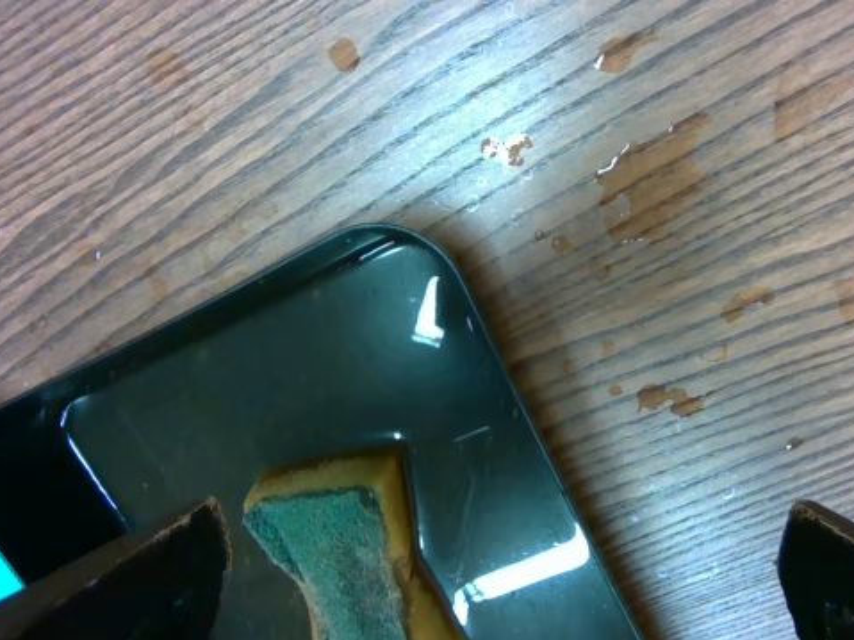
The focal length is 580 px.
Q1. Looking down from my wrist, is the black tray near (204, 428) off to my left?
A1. Yep.

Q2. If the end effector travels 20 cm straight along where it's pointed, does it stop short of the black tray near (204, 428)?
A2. Nope.

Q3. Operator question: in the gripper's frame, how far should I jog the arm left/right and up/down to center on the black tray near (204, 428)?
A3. Left by 11.5 cm; down by 6.0 cm.

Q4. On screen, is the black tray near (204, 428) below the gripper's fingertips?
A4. Nope.

